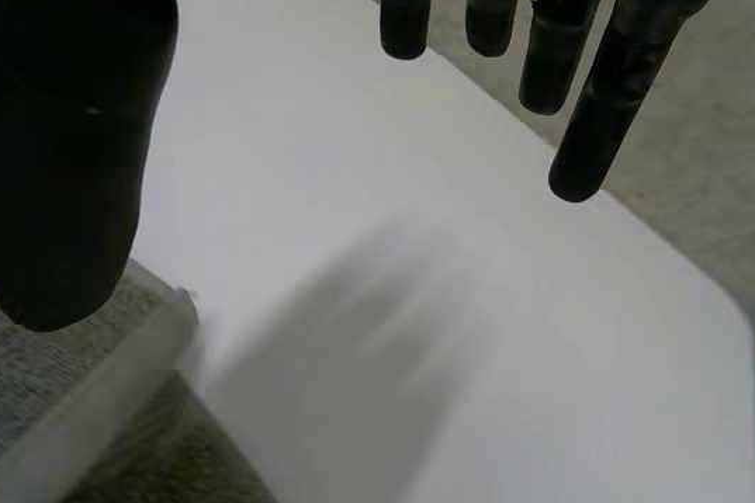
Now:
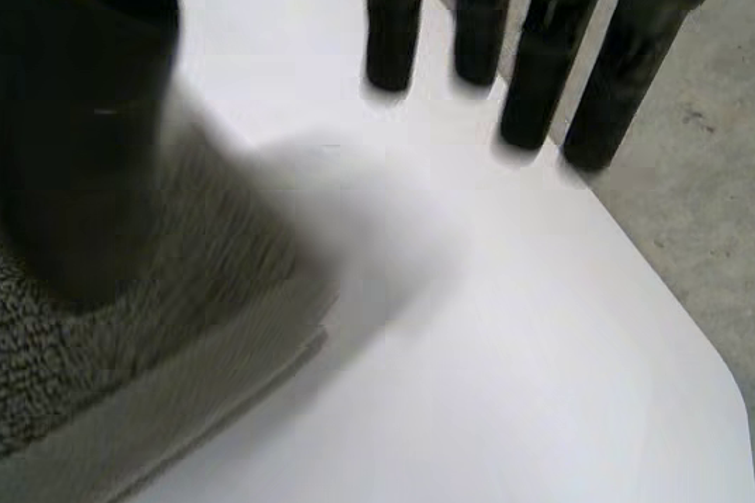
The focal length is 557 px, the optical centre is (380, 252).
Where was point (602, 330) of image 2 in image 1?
[574, 276]
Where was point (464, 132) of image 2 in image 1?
[428, 132]
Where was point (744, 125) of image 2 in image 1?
[687, 74]
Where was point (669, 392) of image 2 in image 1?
[652, 322]
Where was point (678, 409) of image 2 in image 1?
[662, 335]
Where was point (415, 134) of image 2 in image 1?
[378, 142]
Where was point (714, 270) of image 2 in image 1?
[696, 209]
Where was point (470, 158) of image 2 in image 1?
[433, 152]
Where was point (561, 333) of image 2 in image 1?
[527, 282]
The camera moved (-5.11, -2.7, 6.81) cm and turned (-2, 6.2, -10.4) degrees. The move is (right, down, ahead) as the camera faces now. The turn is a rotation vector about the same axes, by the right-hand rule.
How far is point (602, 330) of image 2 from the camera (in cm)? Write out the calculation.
Match in image 1: (574, 276)
Lens distortion: small
Corrected for the turn = (574, 276) rotated by (2, -6.2, 10.4) degrees = (503, 284)
Shift in x = 503 - 602 = -99 px
Pixels from centre = 503 - 380 = 123 px
Depth = (focal length * move right - pixels from centre * move ahead) / shift = (557 * (-5.11) - 123 * 6.81) / (-99) = (-2846.27 - 837.63) / (-99) = -3683.9 / (-99) = 37.2 cm
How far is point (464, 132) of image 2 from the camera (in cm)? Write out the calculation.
Match in image 1: (428, 132)
Lens distortion: small
Corrected for the turn = (428, 132) rotated by (2, -6.2, 10.4) degrees = (391, 118)
Shift in x = 391 - 464 = -73 px
Pixels from centre = 391 - 380 = 11 px
Depth = (focal length * move right - pixels from centre * move ahead) / shift = (557 * (-5.11) - 11 * 6.81) / (-73) = (-2846.27 - 74.91) / (-73) = -2921.18 / (-73) = 40.0 cm
